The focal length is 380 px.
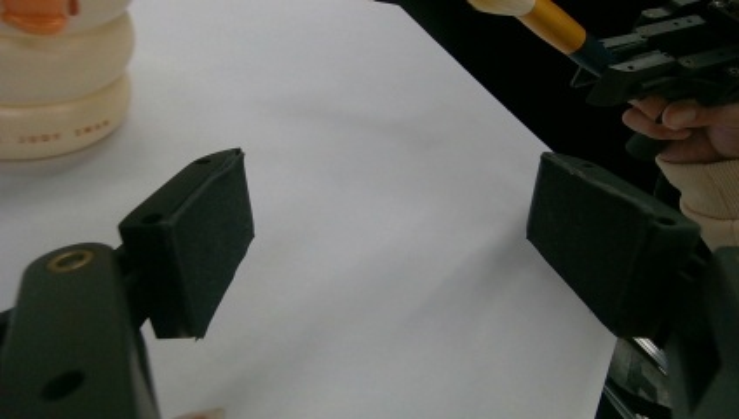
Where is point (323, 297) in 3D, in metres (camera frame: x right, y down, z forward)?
(-0.026, 0.048, 0.208)

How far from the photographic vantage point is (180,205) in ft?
0.236

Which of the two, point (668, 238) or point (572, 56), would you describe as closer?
point (668, 238)

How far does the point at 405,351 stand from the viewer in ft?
0.693

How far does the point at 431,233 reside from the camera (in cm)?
28.9

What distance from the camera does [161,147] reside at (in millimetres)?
221

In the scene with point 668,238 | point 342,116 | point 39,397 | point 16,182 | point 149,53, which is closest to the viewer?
point 39,397

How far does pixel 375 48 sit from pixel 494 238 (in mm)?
286

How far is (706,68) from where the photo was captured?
20.7 cm

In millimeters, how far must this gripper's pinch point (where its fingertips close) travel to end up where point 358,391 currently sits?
121

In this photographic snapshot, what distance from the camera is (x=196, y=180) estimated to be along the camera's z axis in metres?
0.083

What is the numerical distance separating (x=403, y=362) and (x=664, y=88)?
0.212 metres

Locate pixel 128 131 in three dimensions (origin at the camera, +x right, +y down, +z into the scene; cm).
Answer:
(-13.9, -4.5, 21.7)

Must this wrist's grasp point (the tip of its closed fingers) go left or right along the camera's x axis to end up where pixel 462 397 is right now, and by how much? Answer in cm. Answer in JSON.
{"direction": "right", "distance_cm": 4.7}

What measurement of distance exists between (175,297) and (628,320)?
0.292 feet

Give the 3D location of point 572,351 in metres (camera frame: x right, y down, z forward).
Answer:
(0.152, 0.106, 0.281)

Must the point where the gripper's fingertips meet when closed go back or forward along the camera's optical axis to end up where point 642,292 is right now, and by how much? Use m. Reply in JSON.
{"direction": "back", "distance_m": 0.037}

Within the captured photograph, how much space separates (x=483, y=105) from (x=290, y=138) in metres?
0.337

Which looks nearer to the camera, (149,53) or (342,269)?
(342,269)

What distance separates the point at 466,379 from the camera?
0.720 feet

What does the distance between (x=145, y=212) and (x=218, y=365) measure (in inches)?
4.54

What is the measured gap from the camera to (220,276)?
0.087m

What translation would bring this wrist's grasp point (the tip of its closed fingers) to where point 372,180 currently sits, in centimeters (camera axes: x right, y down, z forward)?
(-0.3, -1.8, 18.7)

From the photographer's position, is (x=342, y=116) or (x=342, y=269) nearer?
(x=342, y=269)

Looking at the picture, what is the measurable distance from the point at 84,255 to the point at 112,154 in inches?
6.46

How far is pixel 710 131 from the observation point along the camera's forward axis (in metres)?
0.254

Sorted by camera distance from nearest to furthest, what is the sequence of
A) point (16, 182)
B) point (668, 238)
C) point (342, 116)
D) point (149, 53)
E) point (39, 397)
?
point (39, 397) → point (668, 238) → point (16, 182) → point (149, 53) → point (342, 116)
